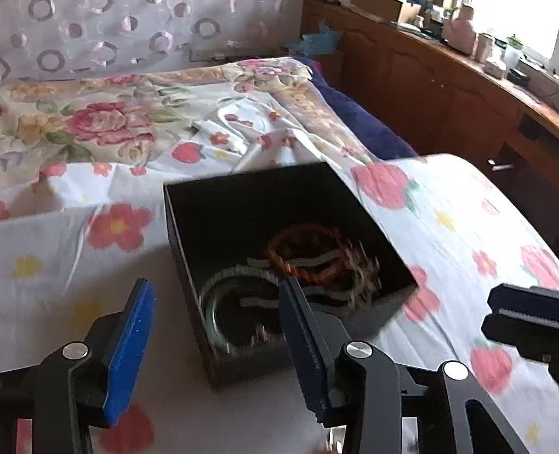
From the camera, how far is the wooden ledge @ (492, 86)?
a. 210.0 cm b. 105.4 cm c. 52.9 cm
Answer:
b
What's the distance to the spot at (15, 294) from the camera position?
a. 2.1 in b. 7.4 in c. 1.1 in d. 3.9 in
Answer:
b
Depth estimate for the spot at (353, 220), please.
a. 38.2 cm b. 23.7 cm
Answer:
b
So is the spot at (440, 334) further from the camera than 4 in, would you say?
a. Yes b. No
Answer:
a
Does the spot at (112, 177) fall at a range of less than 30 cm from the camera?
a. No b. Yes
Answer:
a
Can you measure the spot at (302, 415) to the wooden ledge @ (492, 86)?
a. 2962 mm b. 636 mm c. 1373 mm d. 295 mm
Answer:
c
